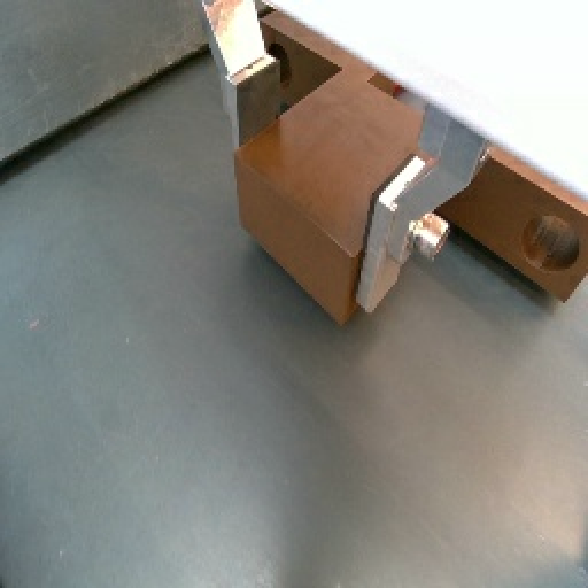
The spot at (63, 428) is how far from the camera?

128 mm

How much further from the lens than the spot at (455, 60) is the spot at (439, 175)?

38 mm

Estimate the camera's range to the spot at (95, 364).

140 mm

